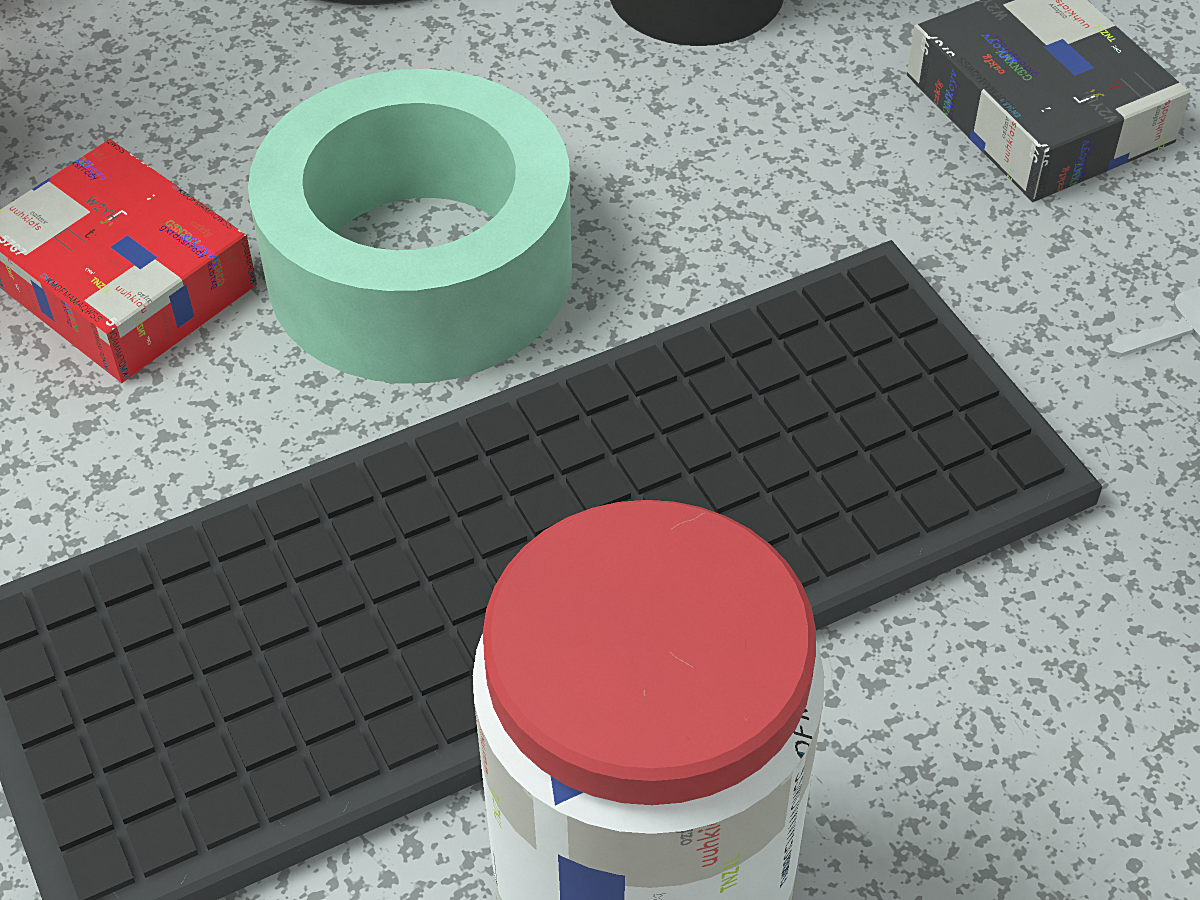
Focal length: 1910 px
Guess how far the keyboard at pixel 387,555 is from the lens. Give it in cm.

61.5

ok so the box at pixel 1046,89 and the jar at pixel 647,710, which one is further away from the camera in this shot

box

Depth-wise, which is further back, point 320,35 or point 820,621?

point 320,35

From where this photo was taken, how far away is point 1091,770 (cm)?

58.4

what depth is point 507,624 at
Give it in cm.

43.9

Depth of point 706,711 from the viewer (cm)?

42.4

Estimate the distance from the camera to point 118,310. Give it in cm.

66.8

Report the depth value at point 978,527. Give it in cm.

62.4

